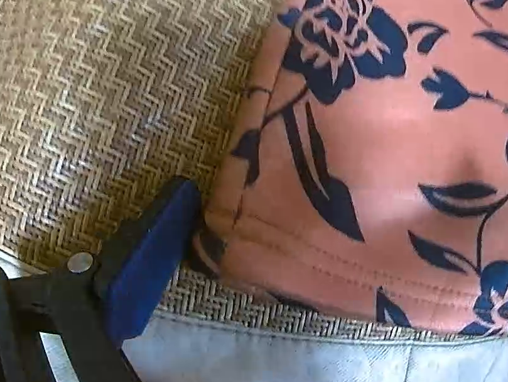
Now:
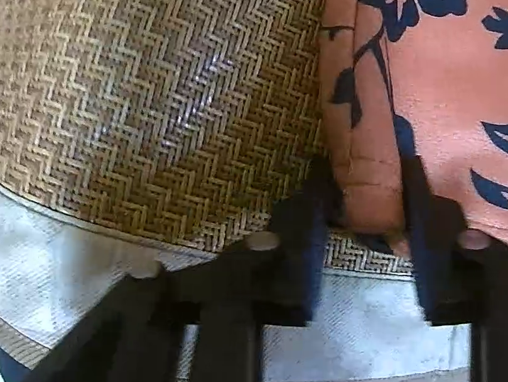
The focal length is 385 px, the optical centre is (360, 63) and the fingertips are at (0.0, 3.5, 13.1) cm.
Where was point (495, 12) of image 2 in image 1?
[435, 73]
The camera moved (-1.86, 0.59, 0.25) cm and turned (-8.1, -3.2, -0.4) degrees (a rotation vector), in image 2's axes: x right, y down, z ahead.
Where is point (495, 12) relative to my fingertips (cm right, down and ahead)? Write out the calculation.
Same point in image 1: (435, 73)
Lens distortion: too large to triangulate
Depth ≈ 14.7 cm
Right of the camera ≈ 5.4 cm
Down from the camera ≈ -2.1 cm
Offset = (right, down, depth) − fingertips = (5.4, -2.1, 14.7) − (0.0, 3.5, 13.1) = (5.4, -5.6, 1.6) cm
Between the fingers? no
